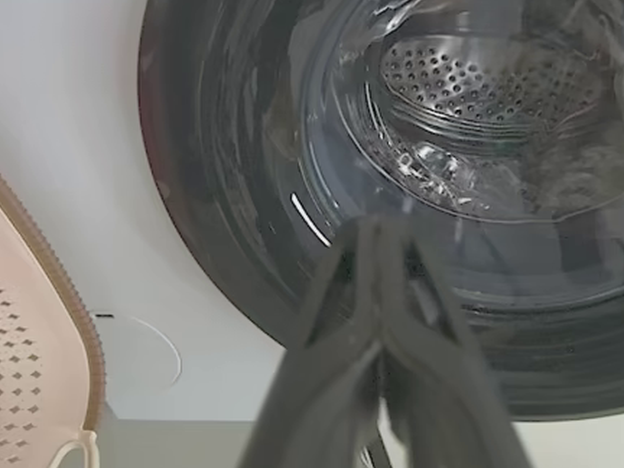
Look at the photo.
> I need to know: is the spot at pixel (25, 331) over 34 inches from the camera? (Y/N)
N
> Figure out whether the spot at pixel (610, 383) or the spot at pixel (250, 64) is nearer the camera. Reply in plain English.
The spot at pixel (250, 64) is nearer the lens.
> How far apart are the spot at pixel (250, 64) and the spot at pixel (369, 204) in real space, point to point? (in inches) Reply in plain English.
Best guess: 5.7 inches.
